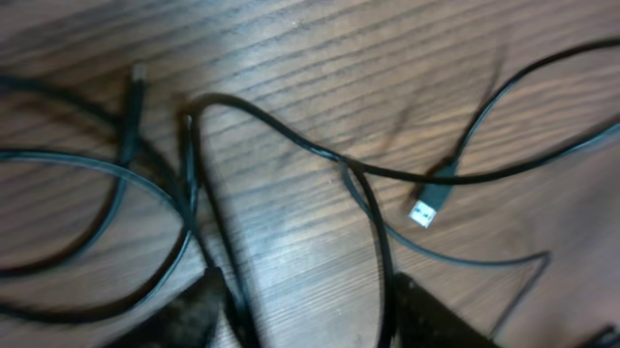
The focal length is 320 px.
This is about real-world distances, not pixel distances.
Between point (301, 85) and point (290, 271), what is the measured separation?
108 millimetres

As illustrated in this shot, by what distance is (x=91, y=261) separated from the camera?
0.475 feet

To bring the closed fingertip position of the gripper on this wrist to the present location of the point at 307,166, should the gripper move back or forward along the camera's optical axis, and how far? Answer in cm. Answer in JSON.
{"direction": "forward", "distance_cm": 7.4}

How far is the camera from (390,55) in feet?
0.54

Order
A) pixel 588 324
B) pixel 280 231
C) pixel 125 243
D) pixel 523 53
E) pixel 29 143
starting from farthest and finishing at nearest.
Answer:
pixel 588 324, pixel 523 53, pixel 280 231, pixel 125 243, pixel 29 143

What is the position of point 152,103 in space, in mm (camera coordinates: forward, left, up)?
(132, 67, 30)

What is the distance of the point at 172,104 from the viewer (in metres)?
0.14

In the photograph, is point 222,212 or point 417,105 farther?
point 417,105

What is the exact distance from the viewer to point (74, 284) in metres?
0.15

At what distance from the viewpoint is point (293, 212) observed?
17.6 cm

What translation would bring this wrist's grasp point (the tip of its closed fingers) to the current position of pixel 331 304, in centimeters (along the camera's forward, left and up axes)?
(11.7, -1.5, -5.4)

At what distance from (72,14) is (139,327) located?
0.380 feet

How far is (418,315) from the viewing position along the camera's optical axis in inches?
2.77

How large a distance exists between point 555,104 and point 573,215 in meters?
0.13

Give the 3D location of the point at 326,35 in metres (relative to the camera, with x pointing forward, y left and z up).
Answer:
(0.149, -0.007, 0.066)

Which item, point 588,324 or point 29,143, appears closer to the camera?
point 29,143

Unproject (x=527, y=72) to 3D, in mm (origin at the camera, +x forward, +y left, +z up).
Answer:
(205, -143, 67)

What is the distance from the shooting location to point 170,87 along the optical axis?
13.2cm

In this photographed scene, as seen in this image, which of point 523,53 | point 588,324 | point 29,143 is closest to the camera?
point 29,143

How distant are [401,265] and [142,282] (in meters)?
0.16

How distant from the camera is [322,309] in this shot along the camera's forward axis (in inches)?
8.29

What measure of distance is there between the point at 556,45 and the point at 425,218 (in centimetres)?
14.4

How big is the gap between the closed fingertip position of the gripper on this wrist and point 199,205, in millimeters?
82

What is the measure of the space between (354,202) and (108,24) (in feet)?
0.47

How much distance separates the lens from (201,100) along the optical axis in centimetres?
13.9

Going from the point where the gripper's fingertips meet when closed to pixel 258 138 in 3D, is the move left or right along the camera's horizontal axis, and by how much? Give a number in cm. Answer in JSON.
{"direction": "left", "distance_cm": 2.5}

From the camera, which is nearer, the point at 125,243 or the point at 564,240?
the point at 125,243
